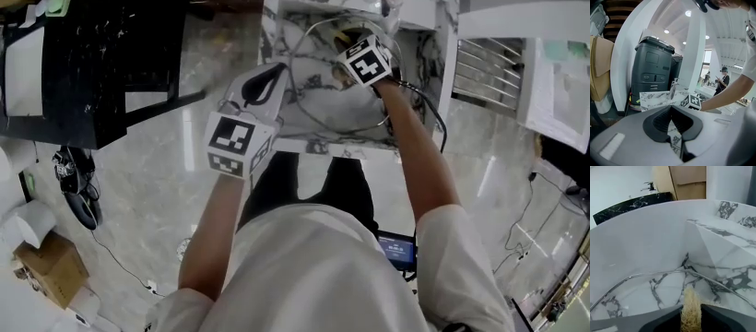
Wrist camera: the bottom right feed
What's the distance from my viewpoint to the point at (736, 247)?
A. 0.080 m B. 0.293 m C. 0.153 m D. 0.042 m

A. 0.080 m

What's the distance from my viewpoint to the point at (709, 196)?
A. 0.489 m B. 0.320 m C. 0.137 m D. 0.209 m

A. 0.489 m

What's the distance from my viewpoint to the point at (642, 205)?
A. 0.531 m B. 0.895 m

A. 0.531 m

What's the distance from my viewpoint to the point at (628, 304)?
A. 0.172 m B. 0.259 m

A. 0.172 m

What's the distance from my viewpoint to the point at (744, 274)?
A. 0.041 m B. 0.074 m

B. 0.074 m

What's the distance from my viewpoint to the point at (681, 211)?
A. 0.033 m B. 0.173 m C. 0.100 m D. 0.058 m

B. 0.173 m

